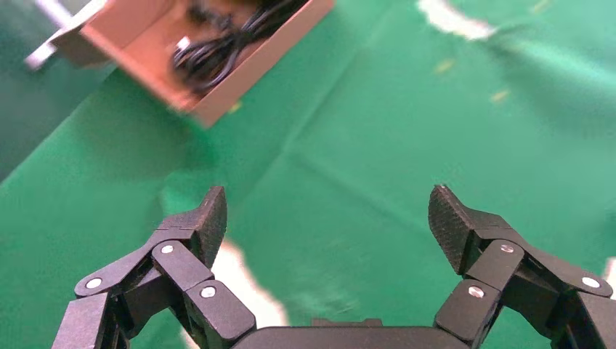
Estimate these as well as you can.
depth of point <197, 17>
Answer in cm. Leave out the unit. 40.4
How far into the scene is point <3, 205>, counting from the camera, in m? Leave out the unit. 0.355
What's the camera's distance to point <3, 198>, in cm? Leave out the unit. 35.8
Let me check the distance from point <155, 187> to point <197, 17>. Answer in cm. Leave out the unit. 22.7
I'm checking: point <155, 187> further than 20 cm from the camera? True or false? true
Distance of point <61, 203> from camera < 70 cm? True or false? true
